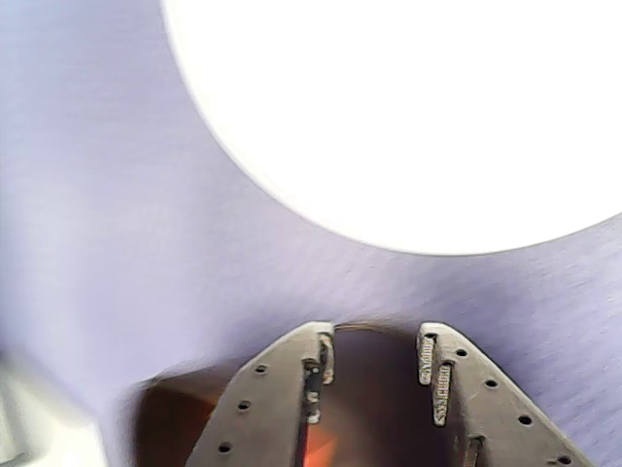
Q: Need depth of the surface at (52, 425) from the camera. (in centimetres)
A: 35.8 centimetres
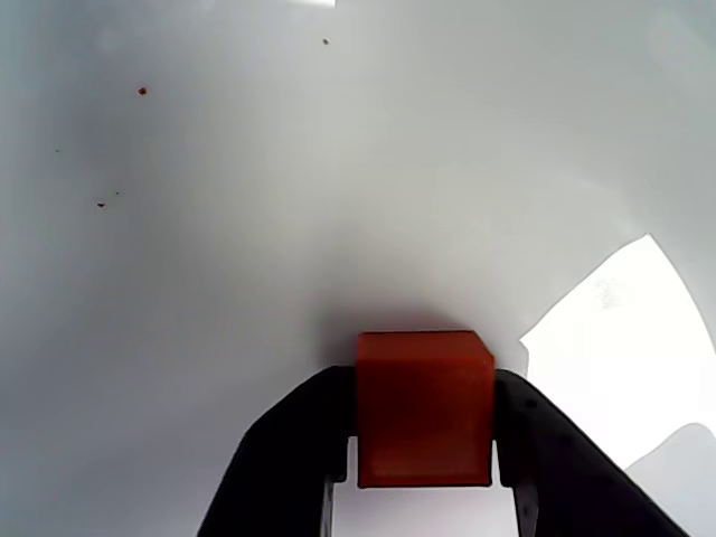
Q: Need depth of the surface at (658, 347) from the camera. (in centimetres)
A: 12.5 centimetres
